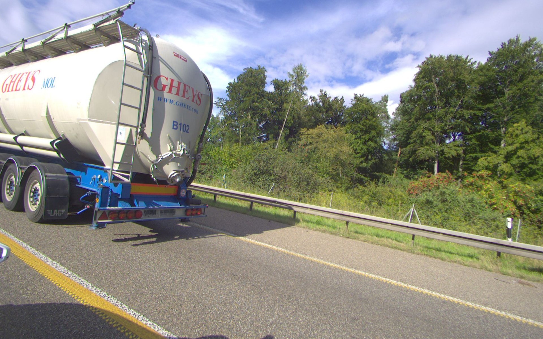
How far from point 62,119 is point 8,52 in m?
3.48

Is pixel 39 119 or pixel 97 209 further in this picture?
pixel 97 209

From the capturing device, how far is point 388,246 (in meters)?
8.00

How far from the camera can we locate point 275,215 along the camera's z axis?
11.1 meters

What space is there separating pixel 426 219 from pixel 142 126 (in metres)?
14.3

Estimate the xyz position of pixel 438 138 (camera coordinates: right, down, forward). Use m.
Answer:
(27.00, -6.11, 45.40)

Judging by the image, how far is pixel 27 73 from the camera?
6.02 meters

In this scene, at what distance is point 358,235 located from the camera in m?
9.22

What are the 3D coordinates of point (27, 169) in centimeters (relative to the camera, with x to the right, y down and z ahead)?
(-515, -15, 585)

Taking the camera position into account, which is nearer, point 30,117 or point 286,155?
point 30,117

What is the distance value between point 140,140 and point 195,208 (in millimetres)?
1782

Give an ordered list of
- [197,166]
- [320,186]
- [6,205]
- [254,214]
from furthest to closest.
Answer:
[320,186] → [254,214] → [6,205] → [197,166]

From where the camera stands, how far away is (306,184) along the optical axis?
18.6 metres

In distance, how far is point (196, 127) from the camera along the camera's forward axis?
5.37m

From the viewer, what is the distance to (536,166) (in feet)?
75.0

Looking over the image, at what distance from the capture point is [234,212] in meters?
10.5

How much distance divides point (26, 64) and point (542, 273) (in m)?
13.6

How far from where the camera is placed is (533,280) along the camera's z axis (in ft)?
20.7

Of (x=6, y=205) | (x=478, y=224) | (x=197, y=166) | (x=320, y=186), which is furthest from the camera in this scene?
(x=320, y=186)

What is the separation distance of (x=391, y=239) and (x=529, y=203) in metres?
11.9

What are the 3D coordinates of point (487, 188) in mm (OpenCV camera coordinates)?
(12349, 600, 16059)

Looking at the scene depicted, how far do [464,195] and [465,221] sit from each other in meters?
1.85

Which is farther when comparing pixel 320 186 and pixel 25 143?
pixel 320 186
